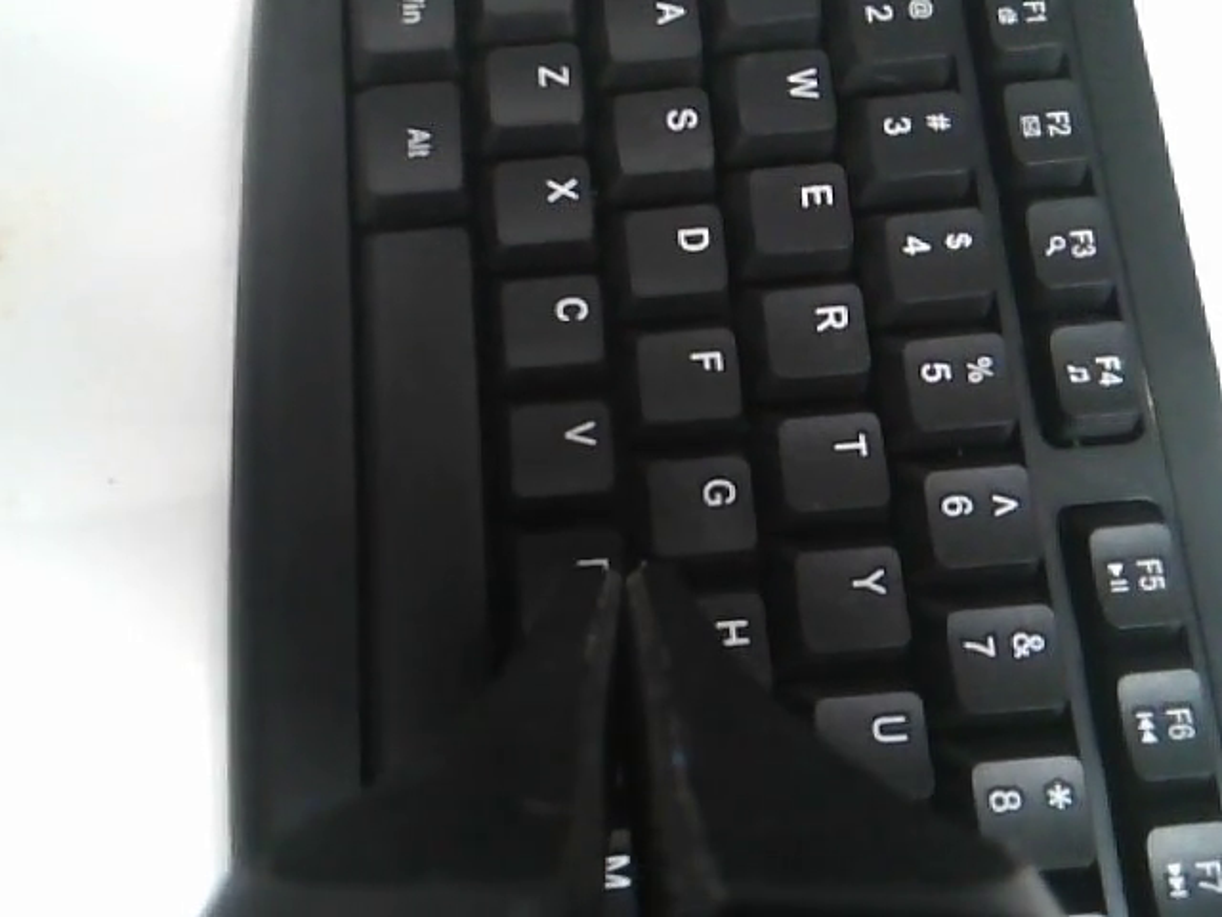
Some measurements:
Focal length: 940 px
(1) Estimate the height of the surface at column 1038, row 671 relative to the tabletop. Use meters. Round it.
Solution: 0.02 meters
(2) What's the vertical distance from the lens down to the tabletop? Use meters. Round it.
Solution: 0.15 meters
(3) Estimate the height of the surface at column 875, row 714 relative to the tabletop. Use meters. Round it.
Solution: 0.02 meters
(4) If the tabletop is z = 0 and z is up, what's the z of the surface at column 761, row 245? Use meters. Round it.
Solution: 0.02 meters
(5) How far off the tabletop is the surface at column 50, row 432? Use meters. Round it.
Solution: 0.00 meters
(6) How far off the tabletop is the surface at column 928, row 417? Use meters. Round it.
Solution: 0.02 meters
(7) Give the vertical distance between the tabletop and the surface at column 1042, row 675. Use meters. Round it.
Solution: 0.02 meters
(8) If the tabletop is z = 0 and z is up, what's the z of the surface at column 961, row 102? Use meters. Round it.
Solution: 0.02 meters
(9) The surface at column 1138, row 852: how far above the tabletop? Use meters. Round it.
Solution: 0.02 meters
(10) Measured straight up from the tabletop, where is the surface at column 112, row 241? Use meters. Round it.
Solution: 0.00 meters
